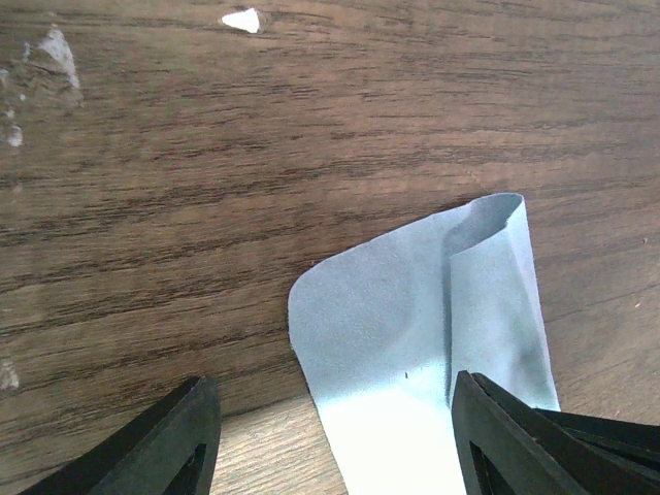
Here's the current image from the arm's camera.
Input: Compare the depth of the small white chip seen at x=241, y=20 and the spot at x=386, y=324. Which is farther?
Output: The spot at x=386, y=324.
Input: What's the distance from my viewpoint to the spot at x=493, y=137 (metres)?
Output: 0.123 metres.
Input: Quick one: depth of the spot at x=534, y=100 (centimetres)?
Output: 12.8 centimetres.
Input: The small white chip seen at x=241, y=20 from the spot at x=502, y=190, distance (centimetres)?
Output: 9.0 centimetres.
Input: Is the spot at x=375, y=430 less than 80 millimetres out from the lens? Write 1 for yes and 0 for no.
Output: 0
